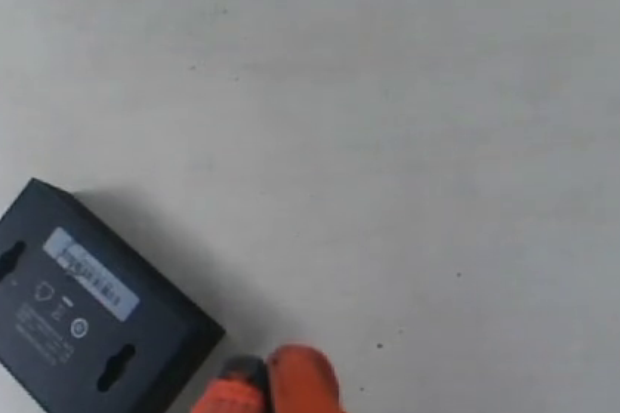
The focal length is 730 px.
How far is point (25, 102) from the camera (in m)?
0.292
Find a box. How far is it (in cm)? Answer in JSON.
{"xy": [79, 313], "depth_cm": 23.6}
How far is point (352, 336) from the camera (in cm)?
23.2
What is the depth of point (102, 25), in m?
0.289
